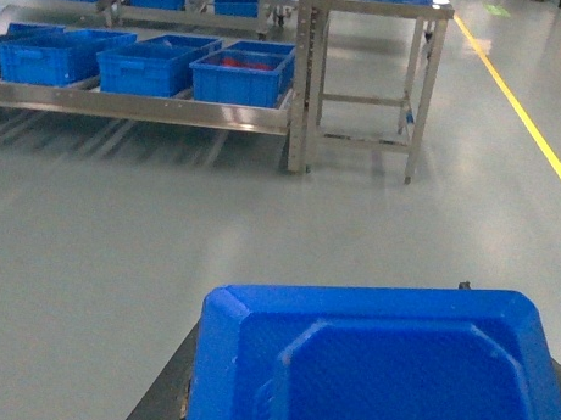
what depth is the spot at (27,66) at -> 209.3 centimetres
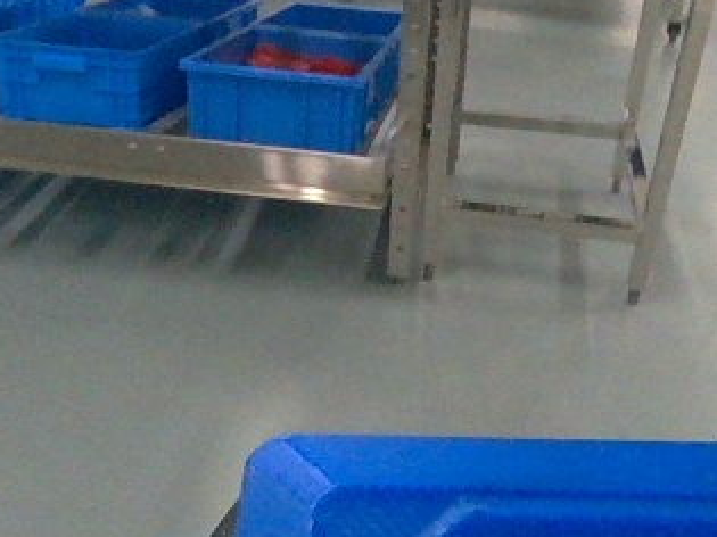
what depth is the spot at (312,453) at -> 6.9 centimetres
